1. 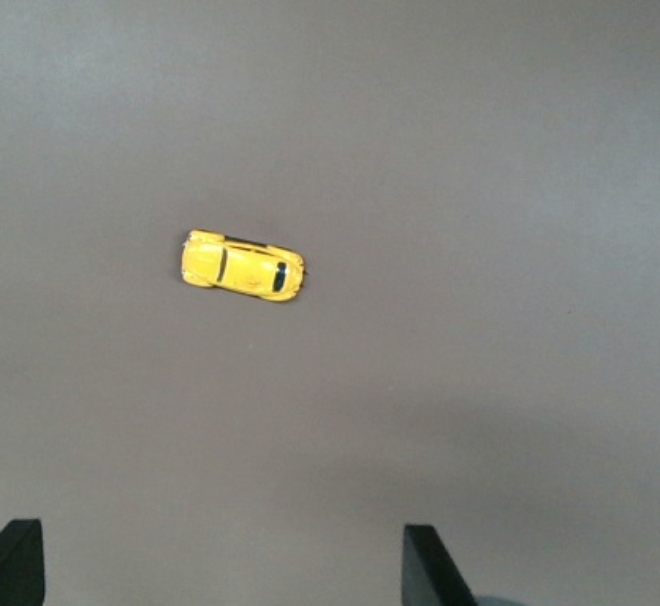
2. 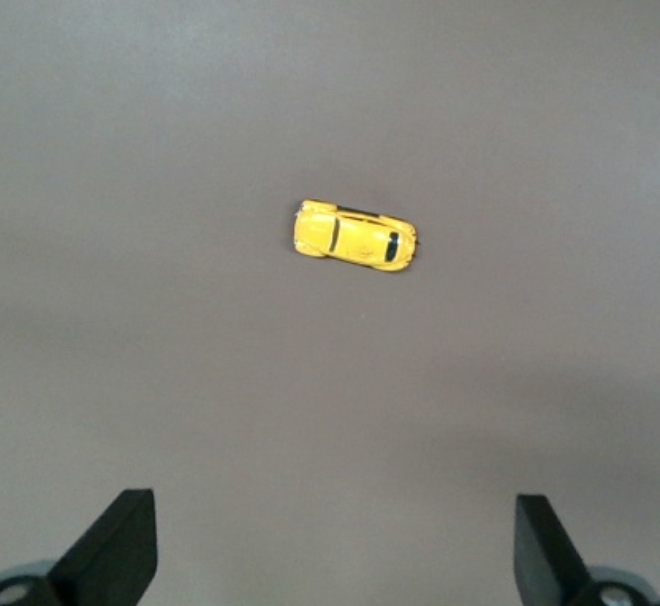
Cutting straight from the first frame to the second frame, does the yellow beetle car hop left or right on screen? right
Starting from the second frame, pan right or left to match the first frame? right
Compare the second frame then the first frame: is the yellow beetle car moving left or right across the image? left
